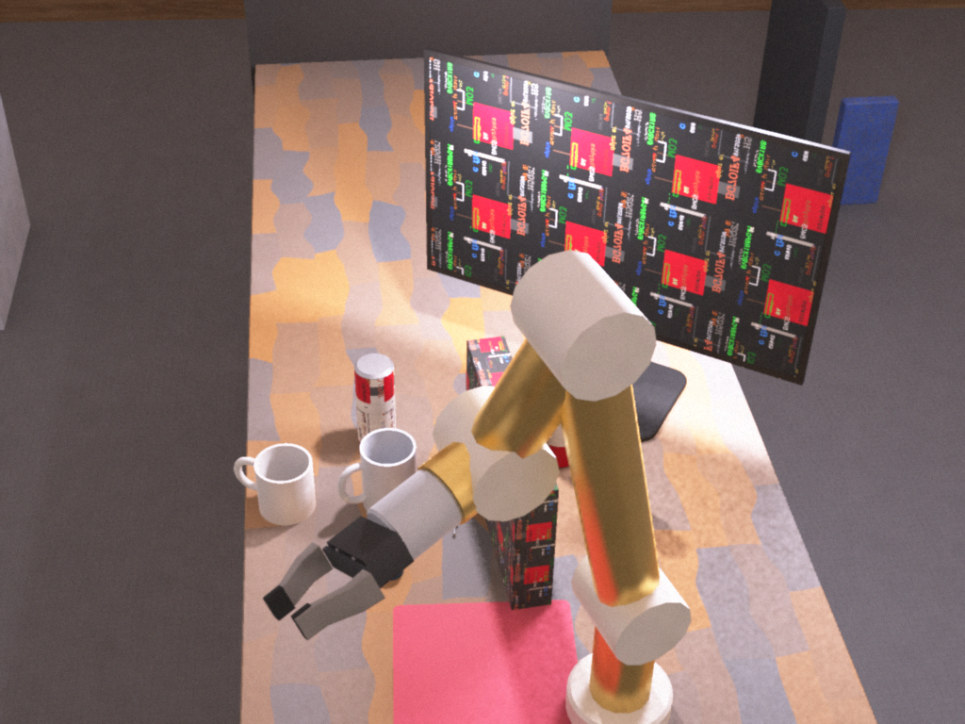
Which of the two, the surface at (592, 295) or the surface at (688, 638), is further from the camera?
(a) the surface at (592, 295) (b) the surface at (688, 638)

b

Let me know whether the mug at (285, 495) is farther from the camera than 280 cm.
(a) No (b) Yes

a

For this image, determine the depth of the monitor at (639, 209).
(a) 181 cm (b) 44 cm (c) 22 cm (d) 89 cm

a

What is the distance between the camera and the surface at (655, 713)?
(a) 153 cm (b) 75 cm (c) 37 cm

a

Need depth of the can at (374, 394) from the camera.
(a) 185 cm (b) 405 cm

a

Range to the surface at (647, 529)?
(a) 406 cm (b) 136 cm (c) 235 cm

b

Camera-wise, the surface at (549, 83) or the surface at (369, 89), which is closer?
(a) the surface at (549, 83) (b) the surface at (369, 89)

a

